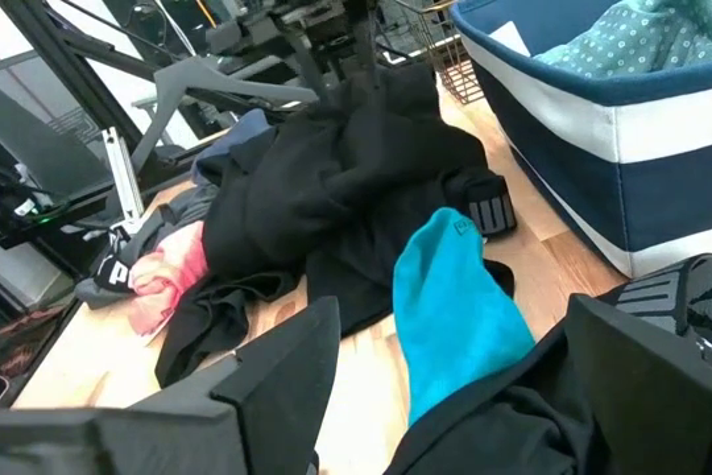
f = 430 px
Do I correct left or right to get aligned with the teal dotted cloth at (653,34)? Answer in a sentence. To center on the teal dotted cloth at (653,34), the arm must translate right.
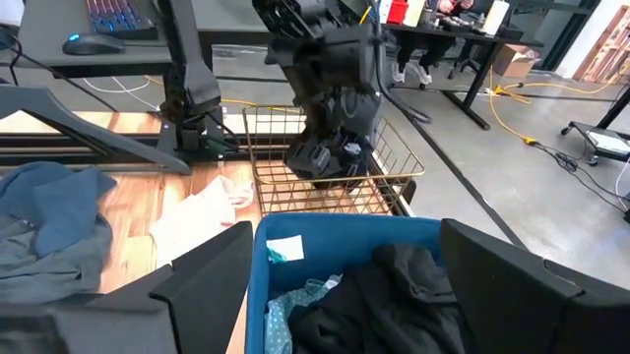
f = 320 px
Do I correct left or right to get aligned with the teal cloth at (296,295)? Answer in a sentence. To center on the teal cloth at (296,295), the arm must translate left.
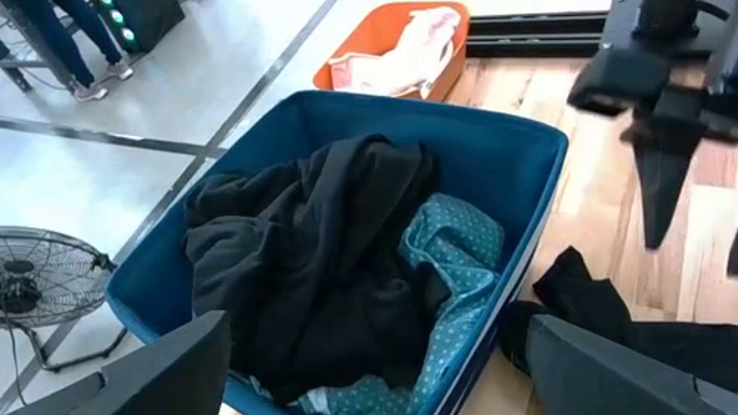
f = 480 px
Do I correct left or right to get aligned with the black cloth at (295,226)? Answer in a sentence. To center on the black cloth at (295,226), the arm must translate left.
